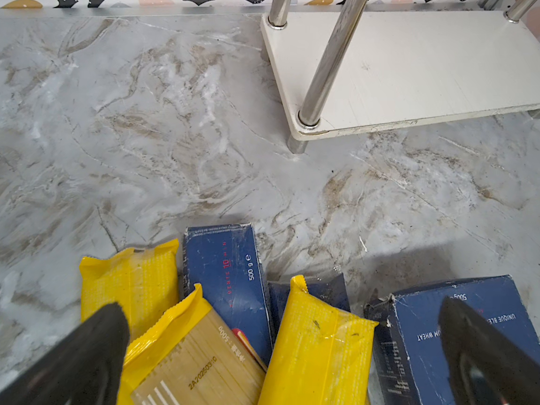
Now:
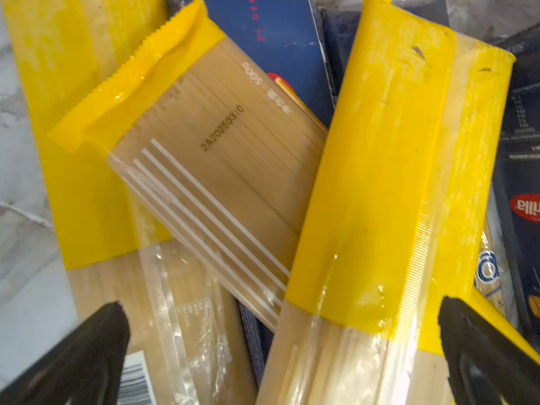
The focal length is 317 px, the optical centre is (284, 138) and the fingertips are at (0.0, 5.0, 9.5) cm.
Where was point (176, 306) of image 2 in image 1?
out of view
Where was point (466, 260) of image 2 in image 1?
out of view
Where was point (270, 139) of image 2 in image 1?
[231, 380]
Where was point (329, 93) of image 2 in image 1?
[270, 342]
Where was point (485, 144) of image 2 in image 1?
[356, 386]
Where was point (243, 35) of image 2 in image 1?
[221, 303]
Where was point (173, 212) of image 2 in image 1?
out of view
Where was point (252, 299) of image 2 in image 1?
out of view
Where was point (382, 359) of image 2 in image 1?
out of view
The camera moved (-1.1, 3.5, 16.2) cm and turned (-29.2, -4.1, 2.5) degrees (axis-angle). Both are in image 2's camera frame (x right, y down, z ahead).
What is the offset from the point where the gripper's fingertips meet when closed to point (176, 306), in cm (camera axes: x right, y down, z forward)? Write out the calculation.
Same point in image 1: out of view, so can't triangulate
Depth by eye ~ 16.2 cm
Right of the camera ~ -5.5 cm
Down from the camera ~ 8.0 cm
Offset = (right, down, depth) - fingertips = (-5.5, 8.0, 16.2) - (0.0, 5.0, 9.5) = (-5.5, 3.0, 6.7) cm
If I closed now, would that point be between the fingertips? no
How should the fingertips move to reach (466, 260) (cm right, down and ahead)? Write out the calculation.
Same point in image 1: out of view, so can't triangulate
Depth by eye ~ 14.4 cm
Right of the camera ~ 8.3 cm
Down from the camera ~ 5.2 cm
Offset = (right, down, depth) - fingertips = (8.3, 5.2, 14.4) - (0.0, 5.0, 9.5) = (8.3, 0.2, 4.9) cm
If I closed now, would that point be between the fingertips? no
